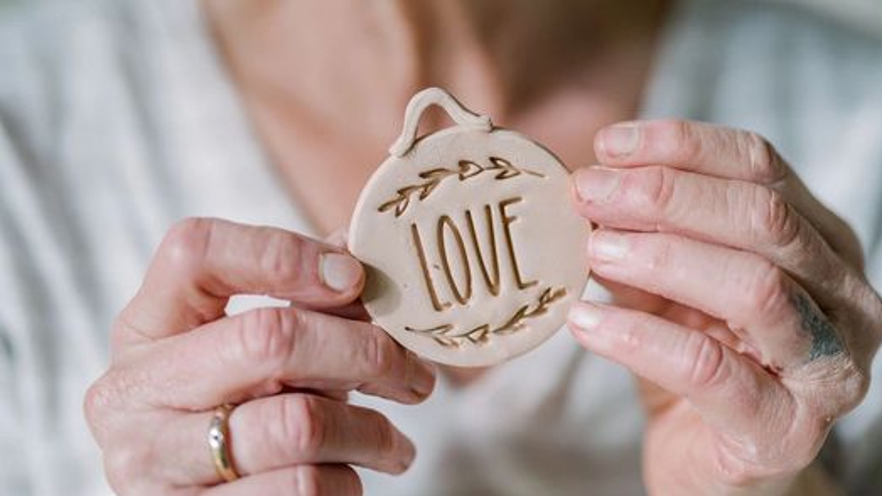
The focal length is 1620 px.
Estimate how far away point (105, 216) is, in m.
0.57
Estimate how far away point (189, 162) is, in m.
0.57
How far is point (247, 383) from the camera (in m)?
0.41
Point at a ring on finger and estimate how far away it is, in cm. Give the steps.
Location: (221, 444)
Edge pixels: (218, 407), (226, 481)
Size in the image = √((226 − 218)² + (481 − 407)²) = 74 px
Actual size ≈ 1.9 cm
Distance from the camera = focal length × actual size / size in the image = 1620 × 1.9 / 74 = 41.6 cm
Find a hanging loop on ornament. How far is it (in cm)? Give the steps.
Location: (427, 103)
Edge pixels: (390, 147), (486, 115)
Size in the image = √((486 − 390)² + (147 − 115)²) = 101 px
Actual size ≈ 2.6 cm
Distance from the camera = focal length × actual size / size in the image = 1620 × 2.6 / 101 = 41.7 cm
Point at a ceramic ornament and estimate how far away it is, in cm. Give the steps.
Location: (467, 240)
Edge pixels: (430, 88), (498, 361)
Size in the image = √((498 − 430)² + (361 − 88)²) = 281 px
Actual size ≈ 7.5 cm
Distance from the camera = focal length × actual size / size in the image = 1620 × 7.5 / 281 = 43.2 cm
